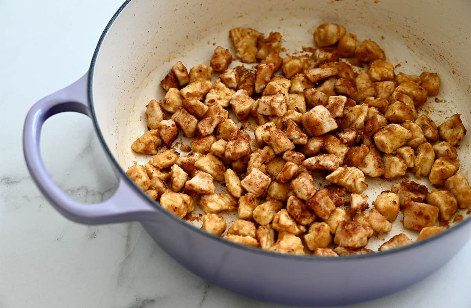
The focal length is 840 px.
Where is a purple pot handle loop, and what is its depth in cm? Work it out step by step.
Pixel: (52, 192)
Edge pixels: (35, 103), (115, 221)
Size in pixels = √((115 − 35)² + (221 − 103)²) = 143 px
Real size ≈ 8.3 cm
Distance = focal length × real size / size in pixels = 840 × 8.3 / 143 = 48.8 cm
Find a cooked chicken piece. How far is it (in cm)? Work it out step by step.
Pixel: (409, 191)
Edge pixels: (391, 190), (428, 192)
Size in pixels = √((428 − 391)² + (192 − 190)²) = 37 px
Real size ≈ 2.6 cm
Distance = focal length × real size / size in pixels = 840 × 2.6 / 37 = 59.0 cm
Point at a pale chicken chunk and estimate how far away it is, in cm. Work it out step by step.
Pixel: (391, 138)
Edge pixels: (375, 144), (410, 131)
Size in pixels = √((410 − 375)² + (144 − 131)²) = 37 px
Real size ≈ 2.7 cm
Distance = focal length × real size / size in pixels = 840 × 2.7 / 37 = 61.3 cm
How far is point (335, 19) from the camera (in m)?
0.684
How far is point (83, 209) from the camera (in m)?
0.485
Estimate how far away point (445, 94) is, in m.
0.644
